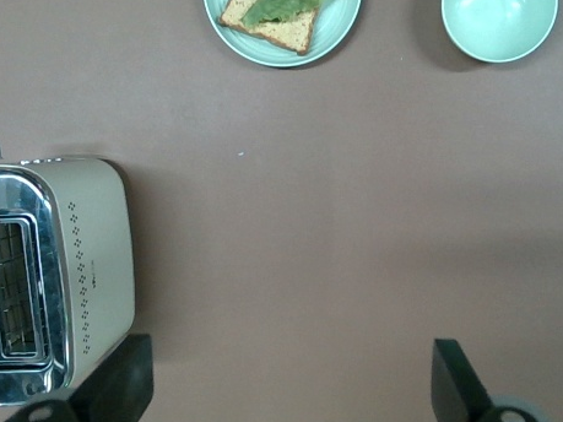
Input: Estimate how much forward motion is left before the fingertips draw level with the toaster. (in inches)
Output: 12.0 in in the pointing direction.
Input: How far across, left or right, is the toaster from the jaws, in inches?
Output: I'd say 10.5 in left.
